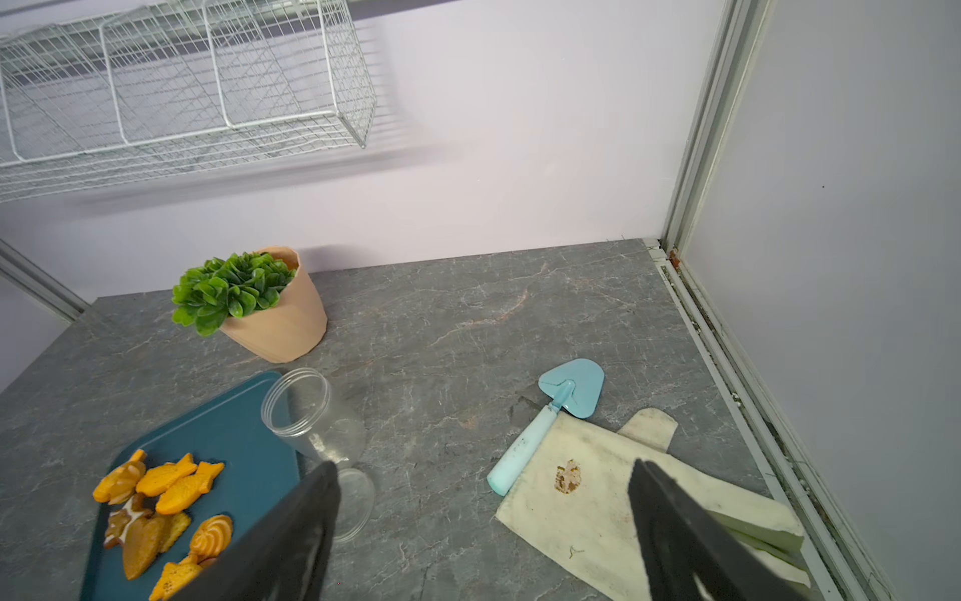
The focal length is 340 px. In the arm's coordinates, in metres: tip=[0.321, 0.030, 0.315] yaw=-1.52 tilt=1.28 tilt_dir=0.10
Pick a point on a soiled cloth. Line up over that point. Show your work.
Soiled cloth: pixel (598, 500)
Spot straight below the gripper: below the picture
Gap right in the picture ≈ 0.077 m
Gap up in the picture ≈ 0.083 m
Picture right, in the arm's axes = (cos(yaw), sin(yaw)) = (cos(-1.52), sin(-1.52)) = (0.051, -0.999)
Picture up, in the arm's axes = (-sin(yaw), cos(yaw)) = (0.999, 0.051)
Move = gap right × picture right + gap up × picture up = 0.077 × (0.051, -0.999) + 0.083 × (0.999, 0.051) = (0.087, -0.073) m
Target = tip + move = (0.321, 0.030) + (0.087, -0.073) = (0.408, -0.043) m
Distance to move = √(0.087² + (-0.073)²) = 0.114 m
Already lined up (within 0.02 m)? 0.114 ≥ 0.02, so no
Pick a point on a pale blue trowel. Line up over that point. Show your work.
Pale blue trowel: pixel (546, 426)
Spot straight below the gripper: below the picture
Gap right in the picture ≈ 0.033 m
Gap up in the picture ≈ 0.151 m
Picture right, in the arm's axes = (cos(yaw), sin(yaw)) = (cos(-1.52), sin(-1.52)) = (0.051, -0.999)
Picture up, in the arm's axes = (-sin(yaw), cos(yaw)) = (0.999, 0.051)
Move = gap right × picture right + gap up × picture up = 0.033 × (0.051, -0.999) + 0.151 × (0.999, 0.051) = (0.153, -0.025) m
Target = tip + move = (0.321, 0.030) + (0.153, -0.025) = (0.474, 0.005) m
Distance to move = √(0.153² + (-0.025)²) = 0.155 m
Already lined up (within 0.02 m)? 0.155 ≥ 0.02, so no
